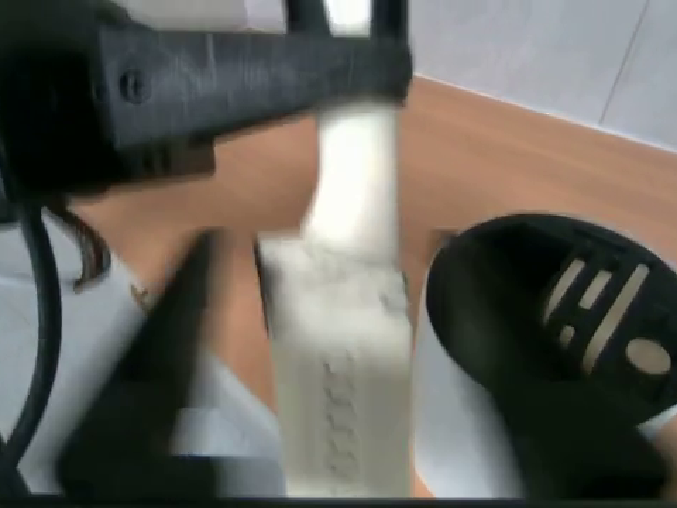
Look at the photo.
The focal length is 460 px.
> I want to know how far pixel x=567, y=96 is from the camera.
Estimated at 69.2 cm.
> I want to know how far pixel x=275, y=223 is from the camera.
Estimated at 63.1 cm.
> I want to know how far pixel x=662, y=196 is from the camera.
Estimated at 60.8 cm.
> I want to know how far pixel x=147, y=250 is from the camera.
Estimated at 62.1 cm.
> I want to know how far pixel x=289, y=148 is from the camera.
Estimated at 75.6 cm.
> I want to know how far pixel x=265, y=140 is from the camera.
Estimated at 77.4 cm.
